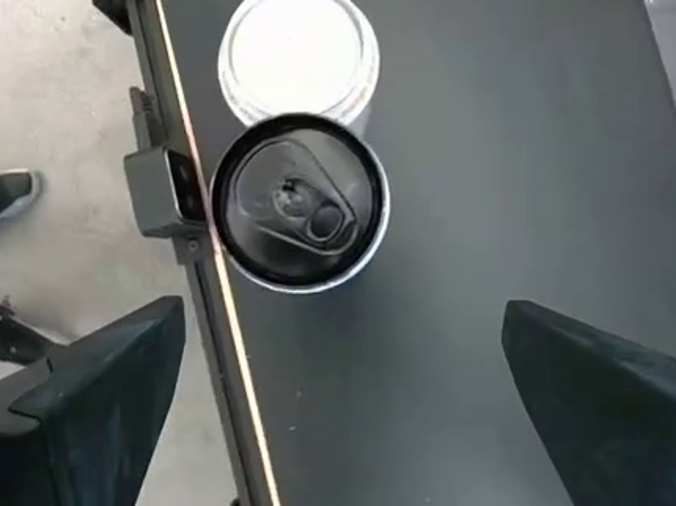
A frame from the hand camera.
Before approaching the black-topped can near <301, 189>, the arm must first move 10mm left and 11mm up.
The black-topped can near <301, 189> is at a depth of 155mm.
